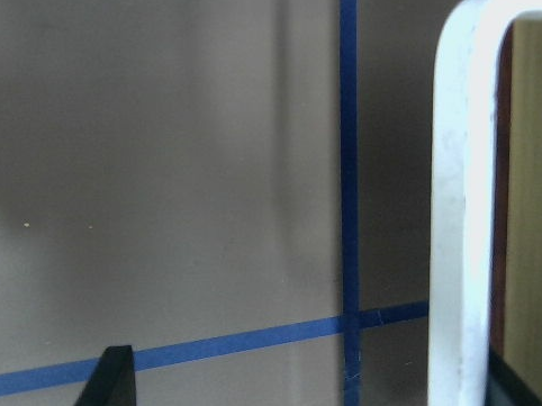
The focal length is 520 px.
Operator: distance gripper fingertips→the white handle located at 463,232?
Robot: Roughly 2.7 in
